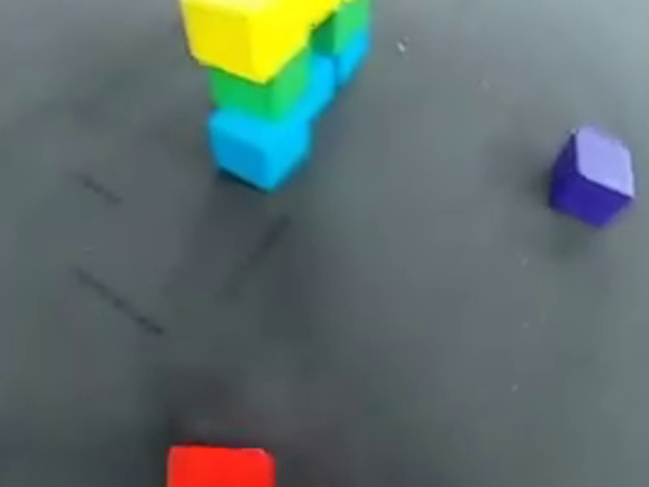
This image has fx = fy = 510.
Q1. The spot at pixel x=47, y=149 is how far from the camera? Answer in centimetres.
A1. 23.5cm

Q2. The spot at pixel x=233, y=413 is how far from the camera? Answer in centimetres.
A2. 17.4cm

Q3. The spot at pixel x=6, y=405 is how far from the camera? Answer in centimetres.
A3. 17.1cm

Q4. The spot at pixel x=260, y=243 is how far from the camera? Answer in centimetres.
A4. 20.8cm

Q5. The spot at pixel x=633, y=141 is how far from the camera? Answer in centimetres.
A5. 25.0cm

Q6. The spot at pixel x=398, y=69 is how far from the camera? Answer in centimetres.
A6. 26.1cm

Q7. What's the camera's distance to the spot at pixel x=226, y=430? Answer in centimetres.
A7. 17.1cm

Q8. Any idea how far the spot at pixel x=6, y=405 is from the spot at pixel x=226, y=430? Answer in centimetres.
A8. 9.5cm

